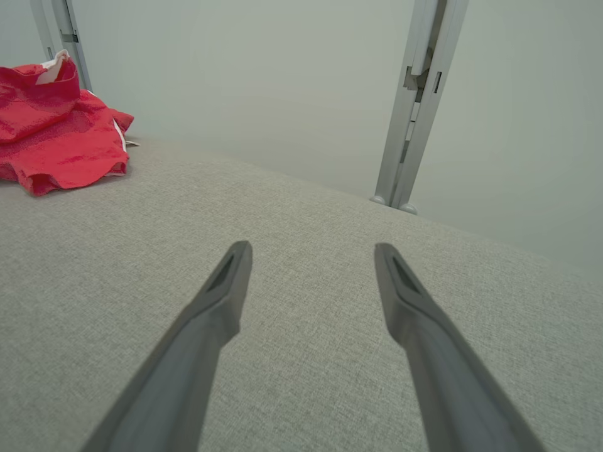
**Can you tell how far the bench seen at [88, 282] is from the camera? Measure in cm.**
around 23.9 cm

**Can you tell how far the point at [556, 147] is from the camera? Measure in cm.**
around 50.6 cm

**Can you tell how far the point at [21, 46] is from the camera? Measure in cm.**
around 80.9 cm

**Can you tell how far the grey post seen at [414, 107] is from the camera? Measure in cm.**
around 58.9 cm

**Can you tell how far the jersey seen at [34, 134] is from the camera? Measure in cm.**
around 38.0 cm

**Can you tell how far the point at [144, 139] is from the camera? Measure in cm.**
around 54.7 cm

